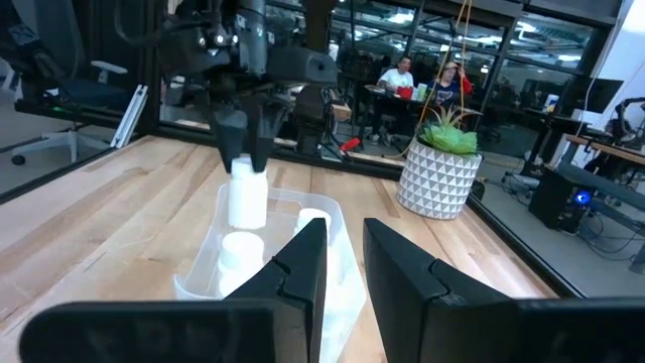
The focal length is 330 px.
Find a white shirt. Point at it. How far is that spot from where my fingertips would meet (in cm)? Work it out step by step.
Where the fingertips would meet: pixel (352, 236), depth ~ 10.9 cm
White shirt: pixel (397, 80), depth ~ 346.8 cm
Ahead = object depth - fingertip depth = 346.8 - 10.9 = 335.9 cm
Right of the fingertips ~ 80.5 cm
Down from the fingertips ~ -108.4 cm
Distance = sqrt(ahead**2 + right**2 + down**2) = sqrt(335.9**2 + 80.5**2 + (-108.4)**2) = 362.0 cm
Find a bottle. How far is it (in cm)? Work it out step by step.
Position in the image: (249, 185)
Edges: (229, 193), (267, 193)
Span in the image = 267 - 229 = 38 px
True span ~ 3.6 cm
Distance = focal length * true span / span in the image = 330 * 3.6 / 38 = 31.3 cm
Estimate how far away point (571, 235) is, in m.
2.733
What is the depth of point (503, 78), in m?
3.871
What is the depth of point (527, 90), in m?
3.908
